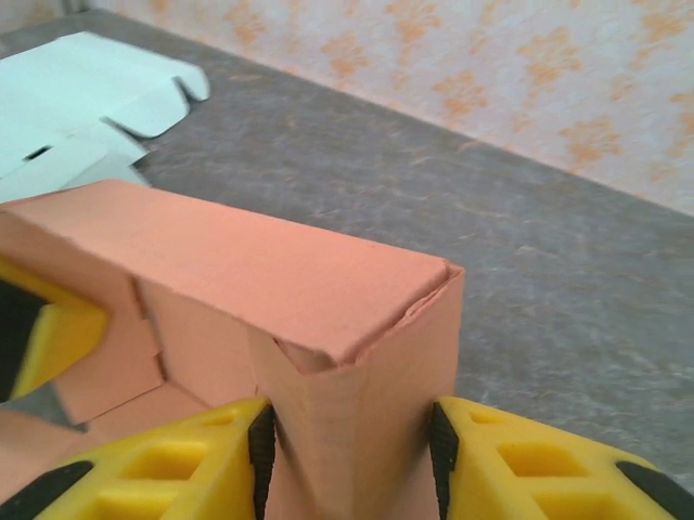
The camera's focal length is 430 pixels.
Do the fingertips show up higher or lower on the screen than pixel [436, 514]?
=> Higher
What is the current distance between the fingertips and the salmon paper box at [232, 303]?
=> About 0.037 m
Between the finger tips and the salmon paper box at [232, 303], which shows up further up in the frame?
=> The salmon paper box at [232, 303]
